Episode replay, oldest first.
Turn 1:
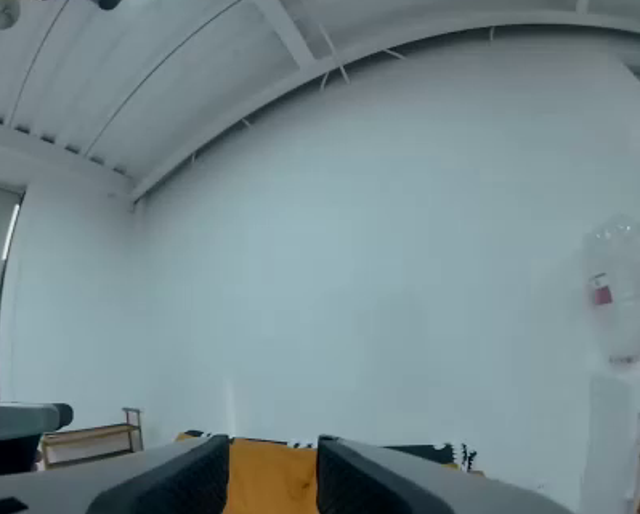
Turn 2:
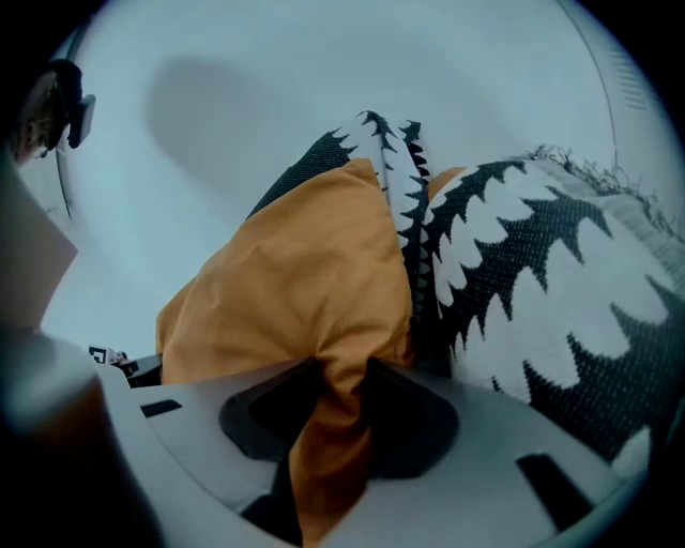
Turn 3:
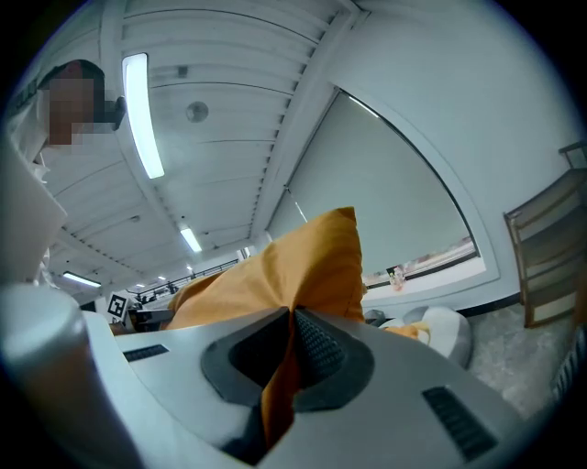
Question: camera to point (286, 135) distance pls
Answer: 1.675 meters

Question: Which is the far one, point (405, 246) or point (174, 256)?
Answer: Point (174, 256)

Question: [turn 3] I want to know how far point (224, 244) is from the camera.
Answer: 4.241 meters

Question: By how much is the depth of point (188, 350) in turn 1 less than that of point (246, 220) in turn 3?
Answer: 2.376 meters

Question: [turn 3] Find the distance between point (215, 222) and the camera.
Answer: 3.054 meters

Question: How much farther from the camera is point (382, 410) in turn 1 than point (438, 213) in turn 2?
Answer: 0.764 meters

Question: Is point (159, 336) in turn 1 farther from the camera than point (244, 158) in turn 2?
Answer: Yes

